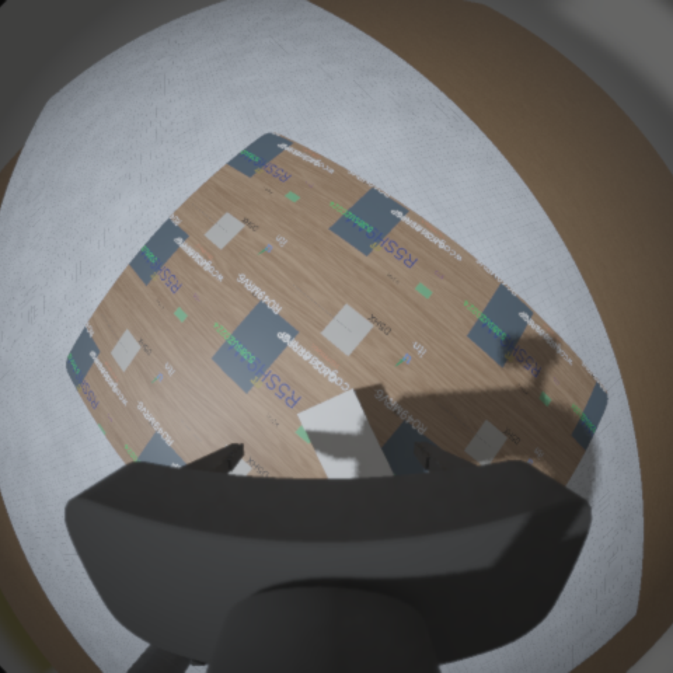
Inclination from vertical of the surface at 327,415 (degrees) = 90 deg
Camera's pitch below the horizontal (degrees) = 79 deg
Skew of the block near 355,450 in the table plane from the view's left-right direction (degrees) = 65 deg
